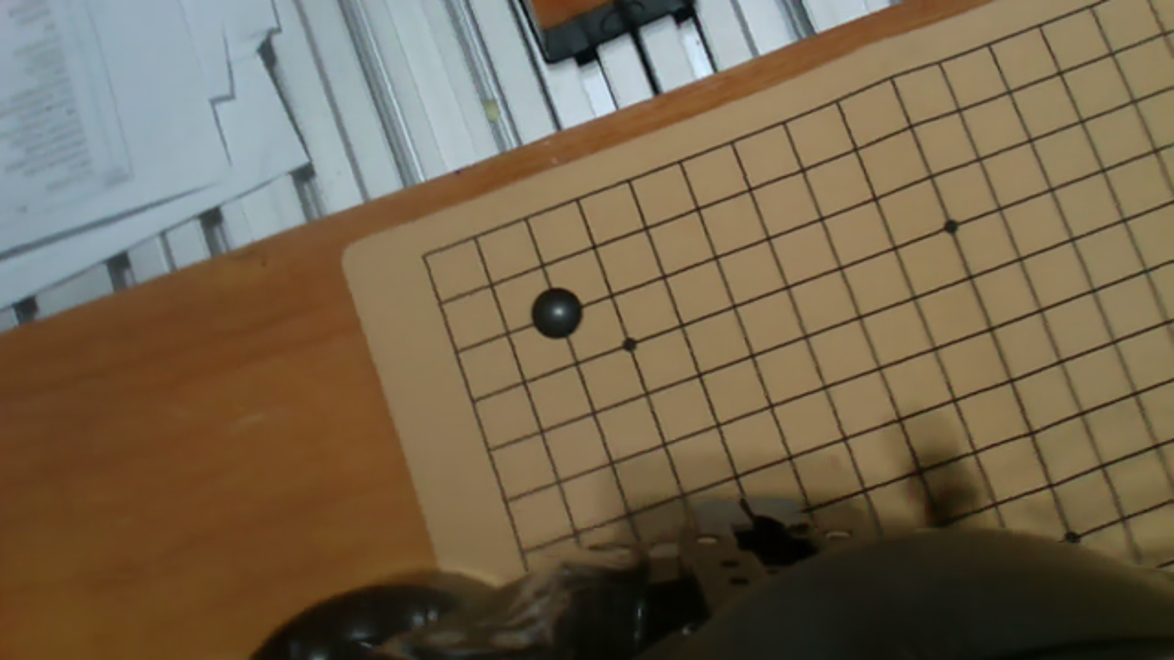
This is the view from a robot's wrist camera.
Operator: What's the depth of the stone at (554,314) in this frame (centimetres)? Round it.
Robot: Roughly 35 cm.
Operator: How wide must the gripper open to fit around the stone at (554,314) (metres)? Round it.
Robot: Roughly 0.02 m.
